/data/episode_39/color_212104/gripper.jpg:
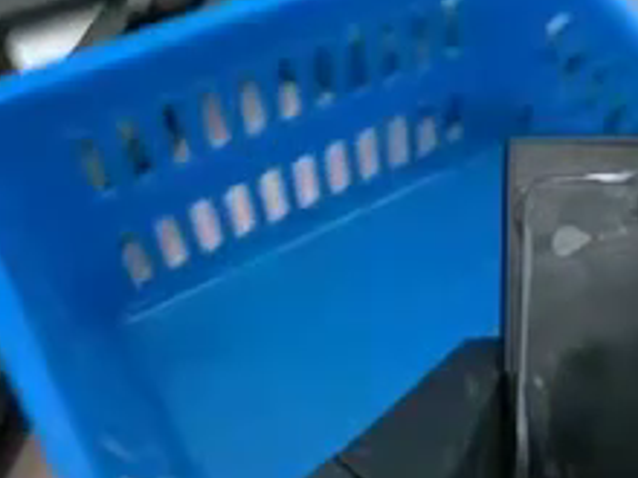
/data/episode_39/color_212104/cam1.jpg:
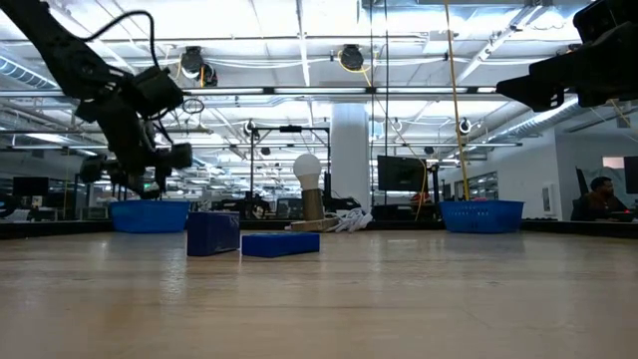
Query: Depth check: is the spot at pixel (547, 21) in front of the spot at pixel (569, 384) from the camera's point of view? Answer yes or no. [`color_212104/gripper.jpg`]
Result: No.
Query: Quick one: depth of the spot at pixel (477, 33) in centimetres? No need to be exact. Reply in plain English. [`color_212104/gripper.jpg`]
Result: 19 cm from the camera.
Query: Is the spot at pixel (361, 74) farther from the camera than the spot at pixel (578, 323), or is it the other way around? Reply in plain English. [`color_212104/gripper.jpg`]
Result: The spot at pixel (361, 74) lies farther out.
